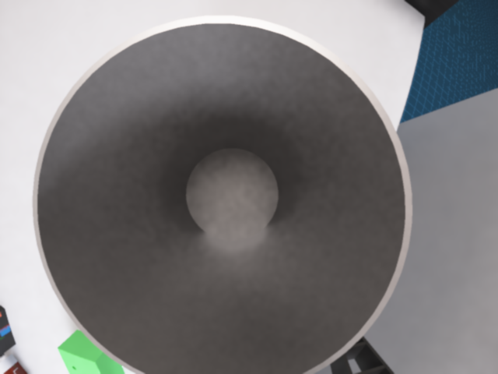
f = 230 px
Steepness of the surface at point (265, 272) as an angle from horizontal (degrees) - 86 deg
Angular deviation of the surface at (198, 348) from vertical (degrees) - 1 deg
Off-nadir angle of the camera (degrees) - 2 deg
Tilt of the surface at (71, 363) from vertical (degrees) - 88 deg
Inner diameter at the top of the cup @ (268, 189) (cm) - 8.0 centimeters
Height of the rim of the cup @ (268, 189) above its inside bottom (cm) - 12.0 centimeters
